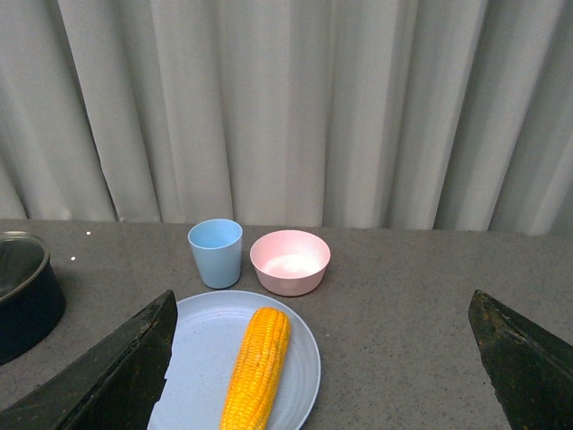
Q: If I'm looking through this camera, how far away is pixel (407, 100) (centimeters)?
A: 60.5 centimeters.
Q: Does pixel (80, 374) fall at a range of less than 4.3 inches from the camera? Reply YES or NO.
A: YES.
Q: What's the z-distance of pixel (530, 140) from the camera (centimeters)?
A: The camera is 60.9 centimeters from pixel (530, 140).
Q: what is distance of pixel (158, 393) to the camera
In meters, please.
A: Around 0.089 meters.
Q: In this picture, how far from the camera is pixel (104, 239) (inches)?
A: Roughly 25.7 inches.
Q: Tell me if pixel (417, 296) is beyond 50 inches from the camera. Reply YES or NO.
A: NO.
